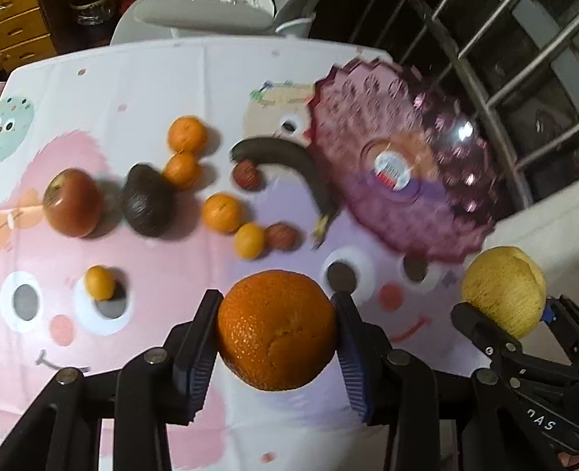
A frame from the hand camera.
Input: Who is nearer to the camera, the surface at column 521, row 178 or the surface at column 356, row 423?
Output: Of the surface at column 521, row 178 and the surface at column 356, row 423, the one in front from the camera's view is the surface at column 356, row 423.
Input: Estimate the camera's range to the surface at column 366, row 464. Measure in mm.
Output: The distance from the camera to the surface at column 366, row 464 comes out to 279 mm.
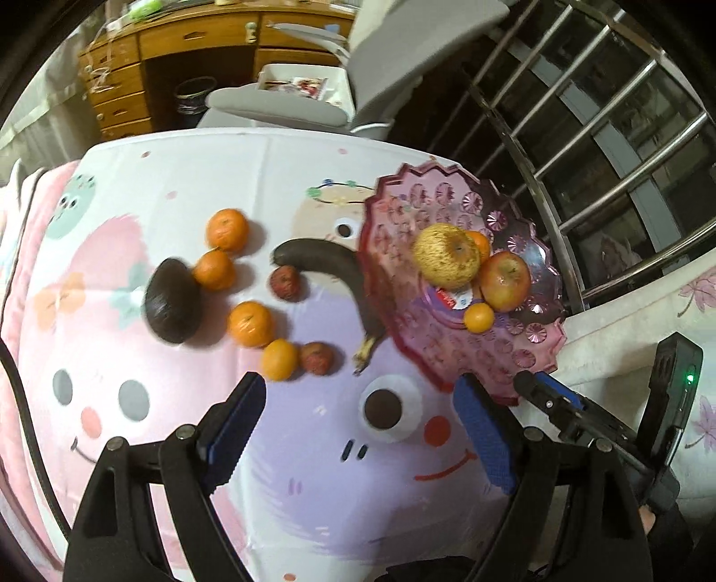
Input: Who is nearer to the camera, the surface at column 386, row 194 or the surface at column 247, row 339?
Output: Of the surface at column 386, row 194 and the surface at column 247, row 339, the one in front from the camera's view is the surface at column 247, row 339.
Input: Estimate the camera's range to the surface at column 320, row 321. Measure in mm.
Output: The distance from the camera to the surface at column 320, row 321 comes out to 260 mm.
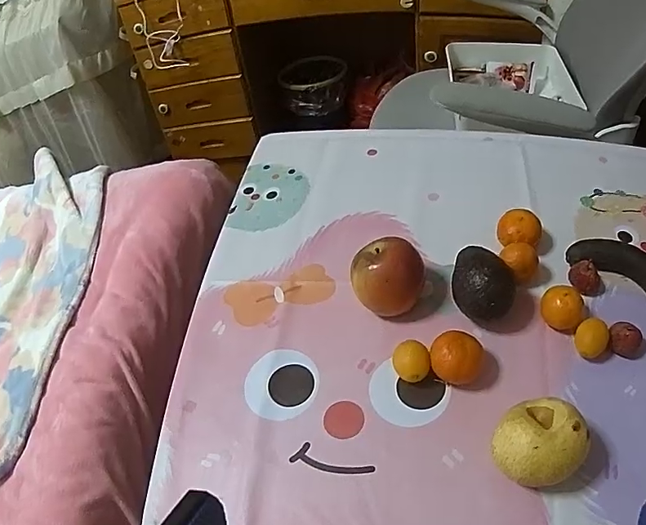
Input: Who is nearer to the camera, the surface at column 489, row 24 or the surface at column 397, row 141?
Output: Of the surface at column 489, row 24 and the surface at column 397, row 141, the one in front from the camera's view is the surface at column 397, row 141.
Input: Estimate the camera's range to the surface at column 404, row 71. Measure in mm.
Output: The distance from the camera to the surface at column 404, row 71 comes out to 1574 mm.
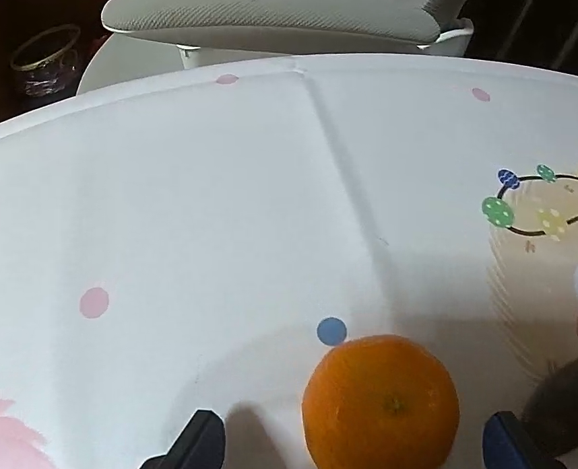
Input: Who is nearer to the camera, the surface at column 444, row 199 or the surface at column 72, row 88?
Output: Of the surface at column 444, row 199 and the surface at column 72, row 88, the one in front from the camera's view is the surface at column 444, row 199.
Input: Estimate the camera's range to the surface at column 95, row 168. Measure in mm.
Output: The distance from the camera to the surface at column 95, row 168 comes out to 179 mm.
